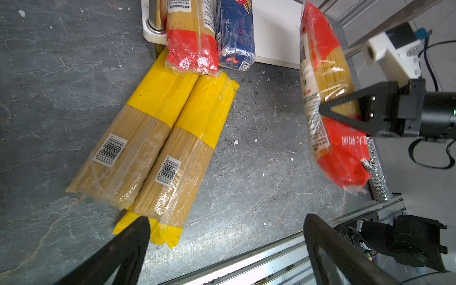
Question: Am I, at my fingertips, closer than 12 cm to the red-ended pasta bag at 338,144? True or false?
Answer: false

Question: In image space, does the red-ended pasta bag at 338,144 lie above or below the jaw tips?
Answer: above

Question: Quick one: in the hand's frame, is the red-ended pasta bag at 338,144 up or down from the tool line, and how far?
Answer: 2.8 cm down

